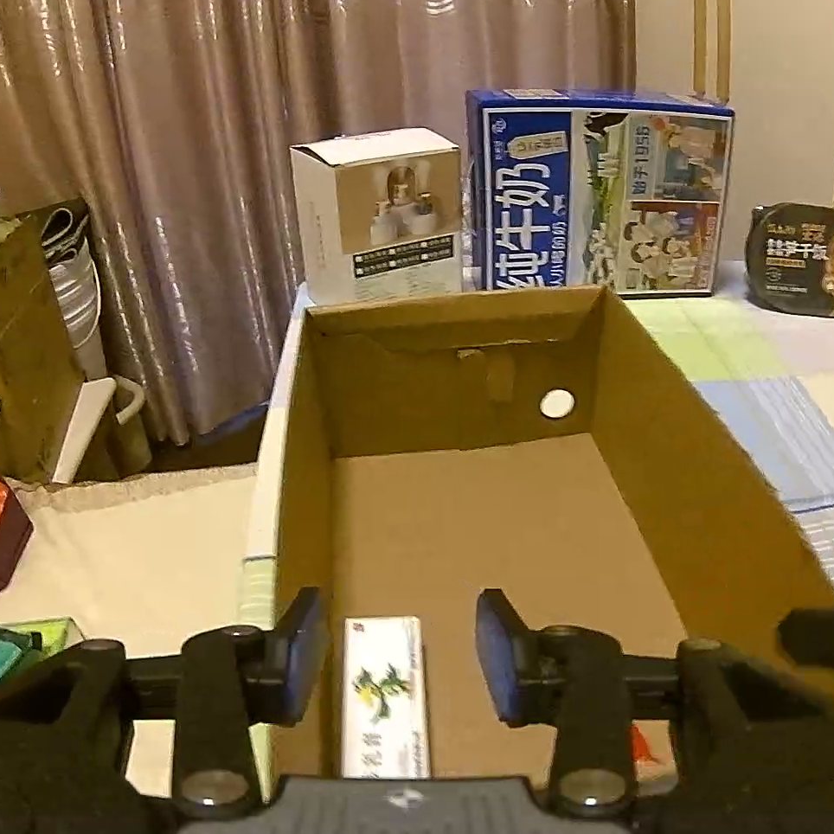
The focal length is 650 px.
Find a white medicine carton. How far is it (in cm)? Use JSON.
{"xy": [384, 696], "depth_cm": 30.7}
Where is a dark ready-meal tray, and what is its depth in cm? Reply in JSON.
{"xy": [823, 259], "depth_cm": 62.1}
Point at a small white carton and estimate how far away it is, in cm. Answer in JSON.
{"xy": [375, 222], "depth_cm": 59.2}
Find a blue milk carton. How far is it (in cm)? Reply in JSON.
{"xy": [599, 202], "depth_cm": 62.5}
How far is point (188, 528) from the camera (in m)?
0.85
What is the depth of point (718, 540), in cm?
30.5
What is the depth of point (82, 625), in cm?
72.0
